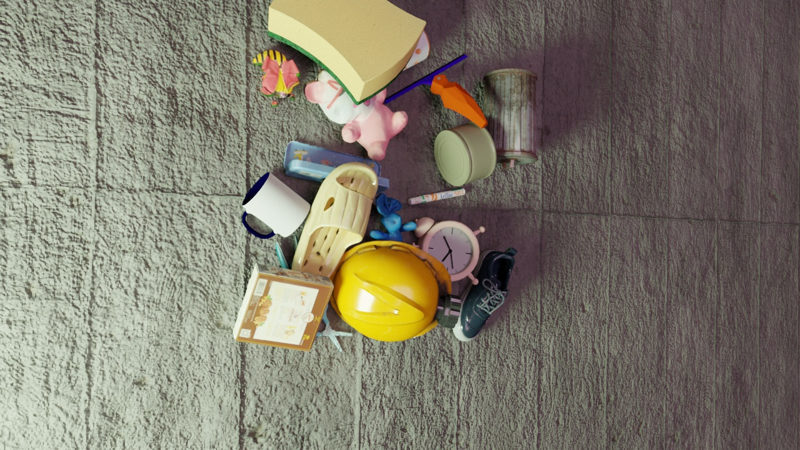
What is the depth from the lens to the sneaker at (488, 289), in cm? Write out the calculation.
Opposite edges: (509, 247), (462, 341)
Physical size across the line of sight ≈ 23.7 cm
Apparent size = sqrt((509 - 462)^2 + (341 - 247)^2) = 105 px
Focal length ≈ 570 px
Depth = focal length * physical size / apparent size = 570 * 23.7 / 105 = 128.7 cm
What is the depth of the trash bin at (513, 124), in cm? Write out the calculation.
Opposite edges: (510, 68), (510, 167)
Physical size across the line of sight ≈ 22.6 cm
Apparent size = 167 - 68 = 99 px
Depth = focal length * physical size / apparent size = 570 * 22.6 / 99 = 130.1 cm
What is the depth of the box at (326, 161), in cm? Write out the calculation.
Opposite edges: (284, 156), (389, 182)
Physical size across the line of sight ≈ 21.4 cm
Apparent size = sqrt((389 - 284)^2 + (182 - 156)^2) = 108 px
Depth = focal length * physical size / apparent size = 570 * 21.4 / 108 = 112.9 cm
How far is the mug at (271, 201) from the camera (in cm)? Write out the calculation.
Opposite edges: (247, 192), (295, 230)
Physical size across the line of sight ≈ 11.4 cm
Apparent size = sqrt((295 - 247)^2 + (230 - 192)^2) = 61 px
Depth = focal length * physical size / apparent size = 570 * 11.4 / 61 = 106.5 cm
